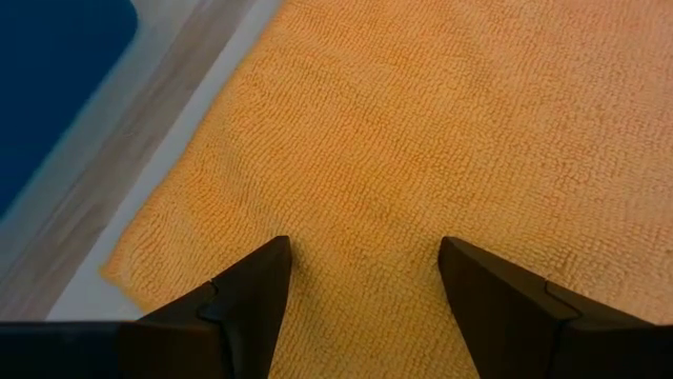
1. How far do I need to slide sideways to line up with the orange cloth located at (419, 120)?
1.7 cm right
2. What's the along-axis gap between the gripper tips and the orange cloth?
2.0 cm
3. wrist cam: the orange cloth above or below the jaws' center line, how far
3.9 cm up
